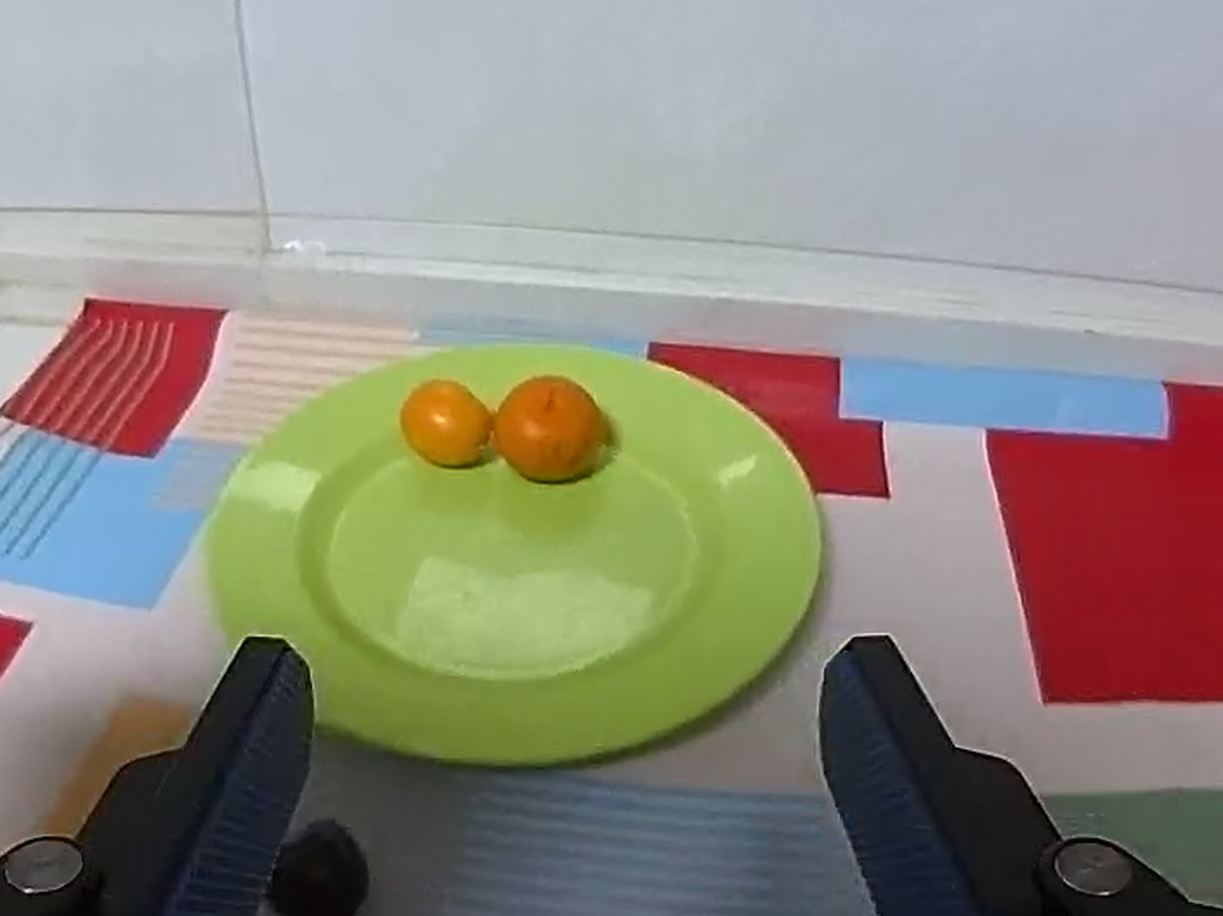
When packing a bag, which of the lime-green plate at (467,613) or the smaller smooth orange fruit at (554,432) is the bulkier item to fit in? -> the lime-green plate
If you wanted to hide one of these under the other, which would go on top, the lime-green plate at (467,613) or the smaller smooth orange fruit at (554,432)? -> the lime-green plate
